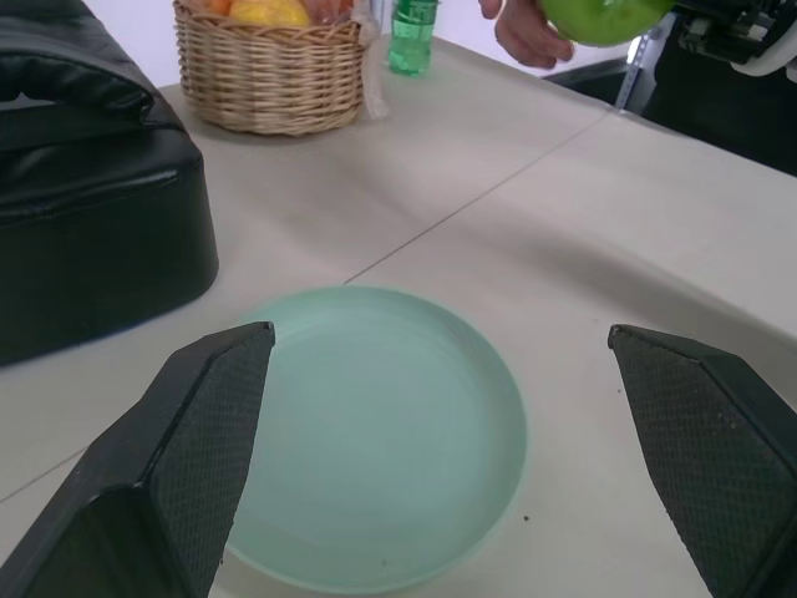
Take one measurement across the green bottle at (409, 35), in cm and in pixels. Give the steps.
Actual size ≈ 5.5 cm
Edges: (391, 33), (431, 39)
Size in the image = √((431 - 391)² + (39 - 33)²) = 40 px
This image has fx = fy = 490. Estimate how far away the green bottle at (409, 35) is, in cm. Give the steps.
Depth = focal length × actual size / size in the image = 490 × 5.5 / 40 = 67.4 cm
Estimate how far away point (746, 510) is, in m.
0.062
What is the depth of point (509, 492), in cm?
25.0
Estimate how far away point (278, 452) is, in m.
0.263
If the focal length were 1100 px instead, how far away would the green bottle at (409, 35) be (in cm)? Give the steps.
Depth = focal length × actual size / size in the image = 1100 × 5.5 / 40 = 151.2 cm
